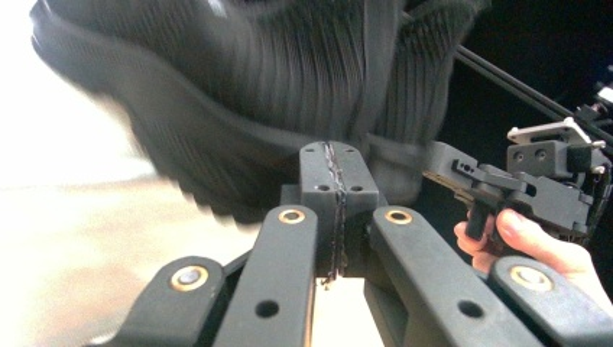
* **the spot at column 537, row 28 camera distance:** 1286 mm
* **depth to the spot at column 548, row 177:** 260 mm
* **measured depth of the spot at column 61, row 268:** 270 mm
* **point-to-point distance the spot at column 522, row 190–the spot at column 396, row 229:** 213 mm
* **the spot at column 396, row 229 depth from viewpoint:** 72 mm
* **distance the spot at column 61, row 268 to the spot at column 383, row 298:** 305 mm
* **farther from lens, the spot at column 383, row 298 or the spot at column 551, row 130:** the spot at column 551, row 130
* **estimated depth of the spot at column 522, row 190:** 232 mm
